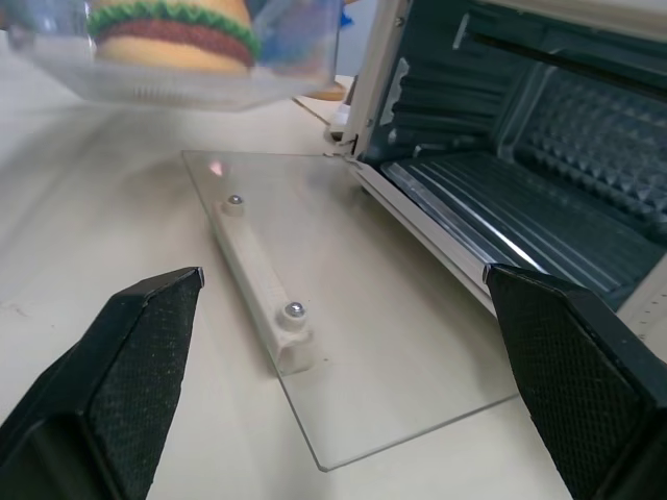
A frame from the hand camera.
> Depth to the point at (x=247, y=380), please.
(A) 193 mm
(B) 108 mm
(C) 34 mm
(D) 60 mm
(A) 193 mm
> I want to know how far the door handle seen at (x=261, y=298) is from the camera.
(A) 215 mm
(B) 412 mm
(A) 215 mm
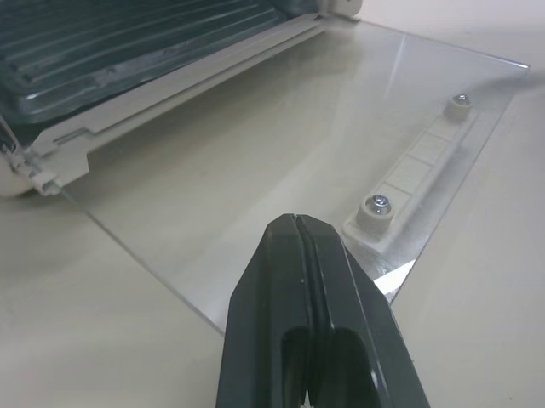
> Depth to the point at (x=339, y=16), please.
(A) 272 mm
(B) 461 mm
(A) 272 mm
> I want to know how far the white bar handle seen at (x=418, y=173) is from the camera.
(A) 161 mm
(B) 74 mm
(A) 161 mm
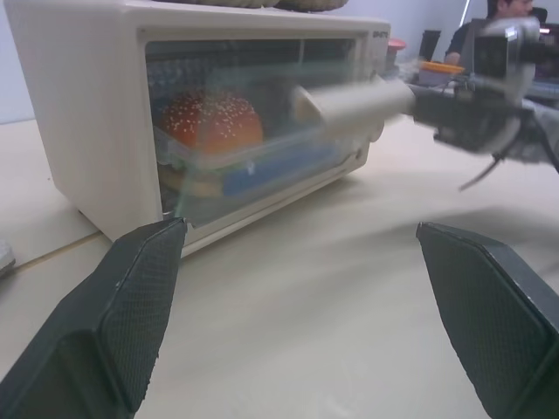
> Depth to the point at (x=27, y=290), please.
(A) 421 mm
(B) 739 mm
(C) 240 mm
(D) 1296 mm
(C) 240 mm
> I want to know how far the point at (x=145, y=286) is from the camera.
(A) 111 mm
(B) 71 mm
(B) 71 mm
